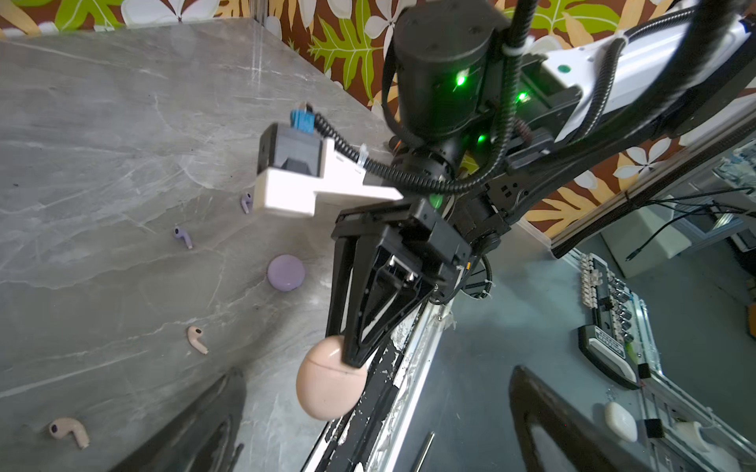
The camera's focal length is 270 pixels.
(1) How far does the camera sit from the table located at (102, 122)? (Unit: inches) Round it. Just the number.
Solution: 16
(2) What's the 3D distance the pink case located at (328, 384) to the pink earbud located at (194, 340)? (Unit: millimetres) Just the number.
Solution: 215
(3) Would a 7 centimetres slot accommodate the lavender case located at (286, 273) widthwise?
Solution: yep
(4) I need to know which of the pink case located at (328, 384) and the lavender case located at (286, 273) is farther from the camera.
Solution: lavender case
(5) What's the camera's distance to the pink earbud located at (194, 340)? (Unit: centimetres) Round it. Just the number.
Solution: 30
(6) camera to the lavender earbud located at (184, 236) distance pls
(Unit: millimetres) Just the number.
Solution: 351
